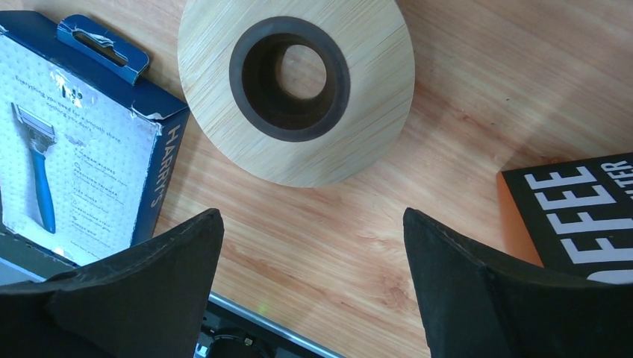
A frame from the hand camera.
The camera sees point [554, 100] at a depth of 15.6 centimeters.
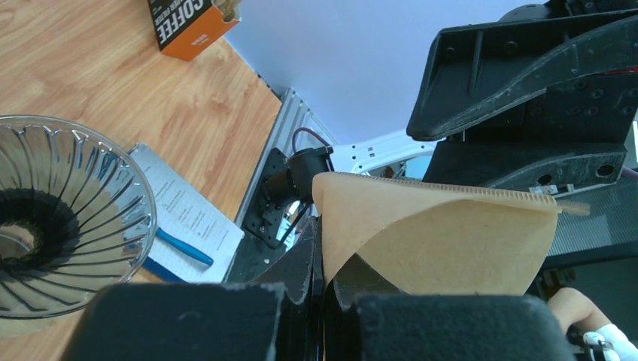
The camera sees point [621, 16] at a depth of 14.3 centimeters.
